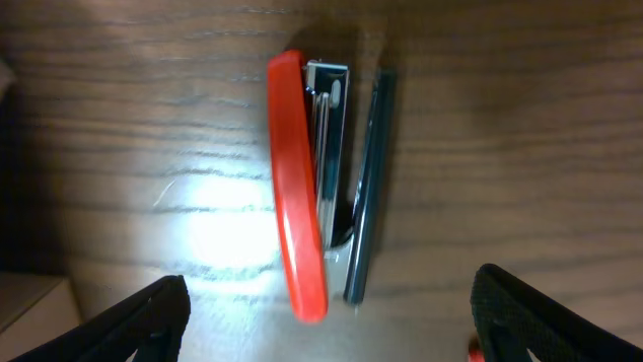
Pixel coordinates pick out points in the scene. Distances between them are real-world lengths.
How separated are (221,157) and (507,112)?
0.11 metres

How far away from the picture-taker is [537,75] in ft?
0.36

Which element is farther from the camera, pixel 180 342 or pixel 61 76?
pixel 61 76

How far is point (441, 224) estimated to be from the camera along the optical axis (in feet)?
0.45

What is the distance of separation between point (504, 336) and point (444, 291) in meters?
0.07

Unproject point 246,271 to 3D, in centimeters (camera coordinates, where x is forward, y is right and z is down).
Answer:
(15.4, -3.5, 4.2)

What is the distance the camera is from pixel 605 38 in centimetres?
10.5

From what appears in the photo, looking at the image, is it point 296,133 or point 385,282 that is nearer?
point 296,133

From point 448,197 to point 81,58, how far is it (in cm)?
14.9

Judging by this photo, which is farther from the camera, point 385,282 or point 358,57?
point 385,282

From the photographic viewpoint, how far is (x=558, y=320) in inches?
2.53

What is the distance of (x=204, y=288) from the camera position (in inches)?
6.30

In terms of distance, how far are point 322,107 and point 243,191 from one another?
0.172 ft

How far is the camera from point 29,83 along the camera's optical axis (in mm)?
125

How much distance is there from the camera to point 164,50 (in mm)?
116

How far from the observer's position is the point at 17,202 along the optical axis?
0.482 ft

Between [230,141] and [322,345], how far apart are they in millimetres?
114

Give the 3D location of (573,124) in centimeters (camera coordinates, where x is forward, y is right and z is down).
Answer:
(11.7, 9.0, -2.0)

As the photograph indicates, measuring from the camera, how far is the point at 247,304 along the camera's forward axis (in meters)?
0.16

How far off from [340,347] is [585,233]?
4.84 inches

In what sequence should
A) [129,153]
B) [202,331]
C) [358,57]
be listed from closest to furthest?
[358,57] → [129,153] → [202,331]

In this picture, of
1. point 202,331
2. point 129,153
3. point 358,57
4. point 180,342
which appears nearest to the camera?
point 180,342

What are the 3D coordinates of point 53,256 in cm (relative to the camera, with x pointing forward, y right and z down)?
(15.9, -13.1, 3.7)
